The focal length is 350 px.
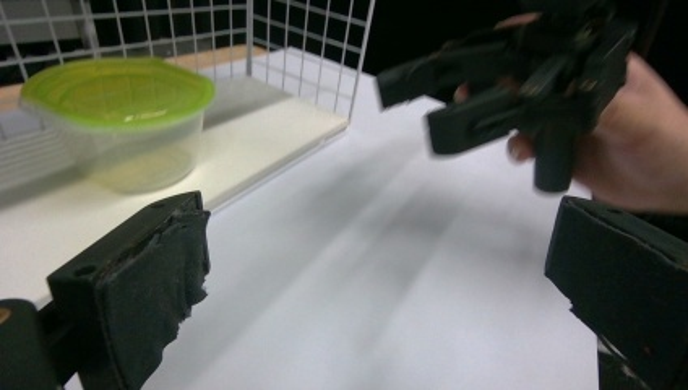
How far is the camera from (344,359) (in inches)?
7.57

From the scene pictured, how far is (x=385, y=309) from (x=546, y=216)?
0.216 m

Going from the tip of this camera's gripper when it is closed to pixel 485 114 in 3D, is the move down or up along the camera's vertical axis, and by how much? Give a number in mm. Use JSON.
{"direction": "up", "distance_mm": 45}

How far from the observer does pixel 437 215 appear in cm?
31.2

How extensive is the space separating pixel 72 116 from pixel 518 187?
388 millimetres

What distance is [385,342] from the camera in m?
0.206

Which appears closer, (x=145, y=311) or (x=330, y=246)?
(x=145, y=311)

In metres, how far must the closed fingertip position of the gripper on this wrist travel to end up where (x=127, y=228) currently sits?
0.069

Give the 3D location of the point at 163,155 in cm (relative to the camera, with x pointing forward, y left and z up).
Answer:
(23.0, 11.9, 2.6)

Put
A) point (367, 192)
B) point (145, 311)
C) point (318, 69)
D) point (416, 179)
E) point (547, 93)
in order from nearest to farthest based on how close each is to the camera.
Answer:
1. point (145, 311)
2. point (547, 93)
3. point (367, 192)
4. point (416, 179)
5. point (318, 69)

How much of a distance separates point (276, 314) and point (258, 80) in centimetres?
32.8

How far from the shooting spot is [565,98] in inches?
6.49

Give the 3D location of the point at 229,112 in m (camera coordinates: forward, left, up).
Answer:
(0.361, 0.117, 0.084)

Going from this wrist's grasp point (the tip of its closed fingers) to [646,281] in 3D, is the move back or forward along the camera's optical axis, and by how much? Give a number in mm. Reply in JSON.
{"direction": "back", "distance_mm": 48}

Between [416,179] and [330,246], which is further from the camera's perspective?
[416,179]

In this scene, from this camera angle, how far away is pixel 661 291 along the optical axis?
6.3 cm

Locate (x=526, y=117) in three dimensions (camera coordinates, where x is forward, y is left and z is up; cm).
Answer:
(16.4, -8.5, 3.6)

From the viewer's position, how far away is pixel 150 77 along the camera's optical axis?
26.1cm

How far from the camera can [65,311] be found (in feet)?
0.176

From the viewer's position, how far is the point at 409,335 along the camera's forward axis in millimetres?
212

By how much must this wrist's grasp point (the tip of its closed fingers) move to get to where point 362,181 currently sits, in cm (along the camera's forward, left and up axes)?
(22.0, -0.8, 2.1)

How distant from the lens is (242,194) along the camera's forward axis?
0.925ft

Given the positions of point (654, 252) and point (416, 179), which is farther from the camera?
point (416, 179)

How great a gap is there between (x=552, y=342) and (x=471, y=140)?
0.154 m

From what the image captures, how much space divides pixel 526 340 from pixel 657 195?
127 mm

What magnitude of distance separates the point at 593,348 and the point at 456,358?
0.100m

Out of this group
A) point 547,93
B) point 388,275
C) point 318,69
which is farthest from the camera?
point 318,69
